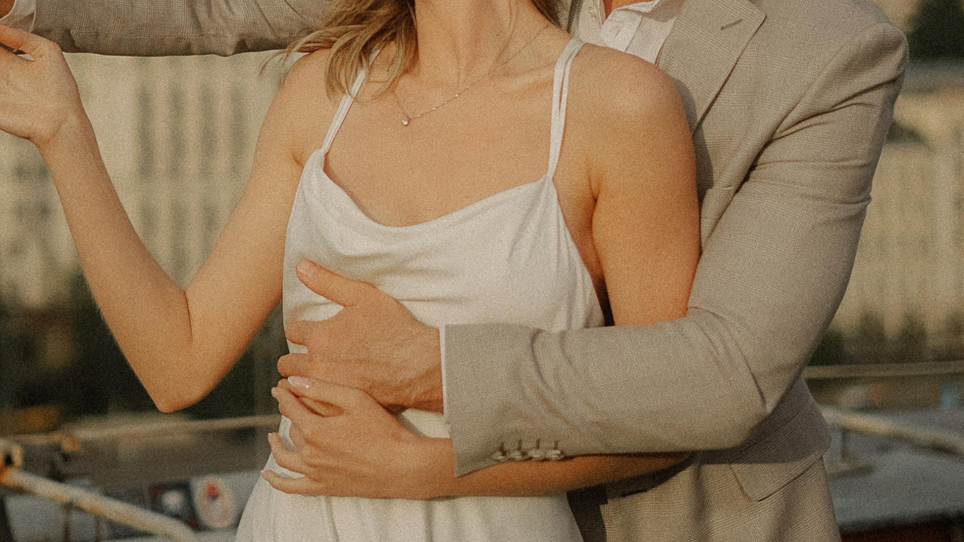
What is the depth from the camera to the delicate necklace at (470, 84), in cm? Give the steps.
Edge pixels: (401, 117), (534, 44)
Actual size parallel to the image plane ≈ 13.2 cm
Apparent size = √((534 − 401)² + (117 − 44)²) = 152 px
Focal length ≈ 2790 px
Depth = focal length × actual size ÷ apparent size = 2790 × 13.2 ÷ 152 = 242.3 cm
